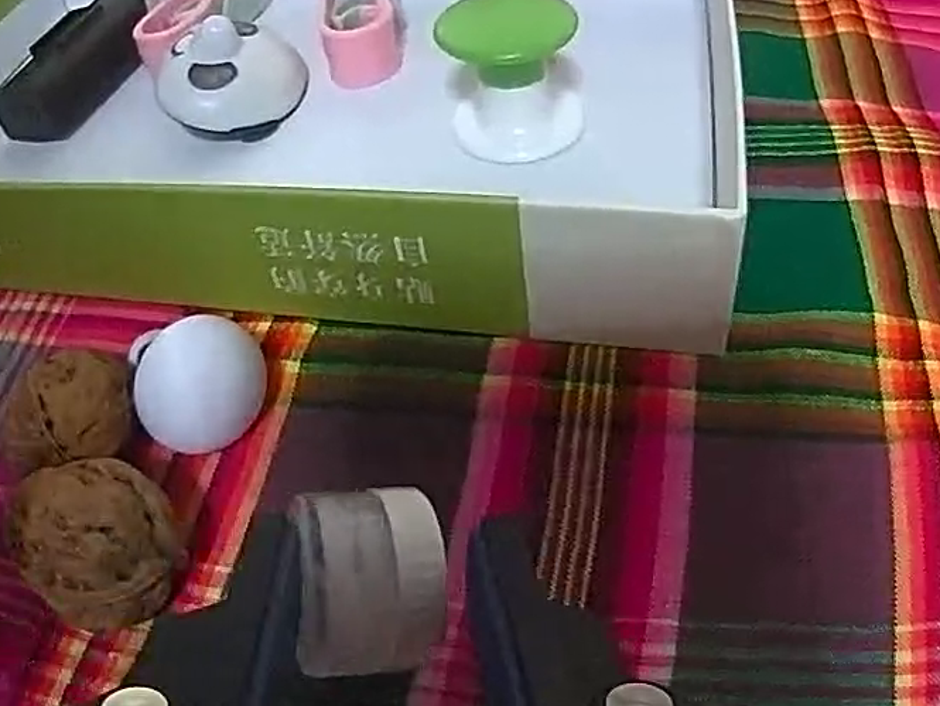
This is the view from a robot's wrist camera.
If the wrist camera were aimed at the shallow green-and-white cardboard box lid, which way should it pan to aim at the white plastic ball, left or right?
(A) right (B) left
B
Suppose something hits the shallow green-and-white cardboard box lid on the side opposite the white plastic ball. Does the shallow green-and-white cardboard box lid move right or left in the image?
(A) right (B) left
B
